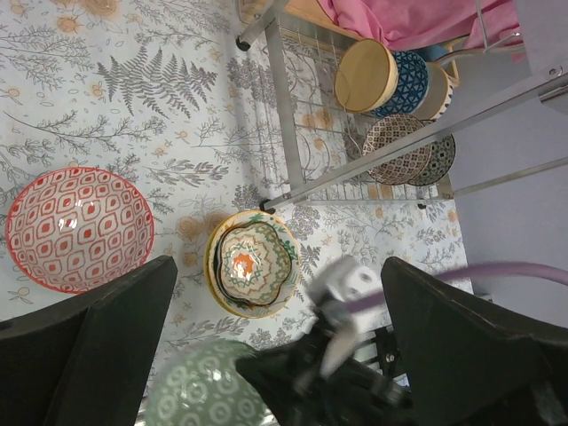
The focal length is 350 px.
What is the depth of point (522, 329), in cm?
7.1
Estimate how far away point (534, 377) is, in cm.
6.0
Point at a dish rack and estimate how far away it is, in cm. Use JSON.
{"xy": [322, 135], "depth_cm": 59.5}
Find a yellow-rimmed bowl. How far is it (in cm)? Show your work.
Location: (243, 310)
Edge pixels: (252, 210), (252, 318)
Apparent span = 318 - 210 = 108 px
Real span ≈ 12.2 cm
Distance = focal length · real span / apparent span = 350 · 12.2 / 108 = 39.5 cm
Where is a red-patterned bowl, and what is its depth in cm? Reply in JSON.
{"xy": [80, 225], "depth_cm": 35.2}
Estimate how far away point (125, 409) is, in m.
0.102
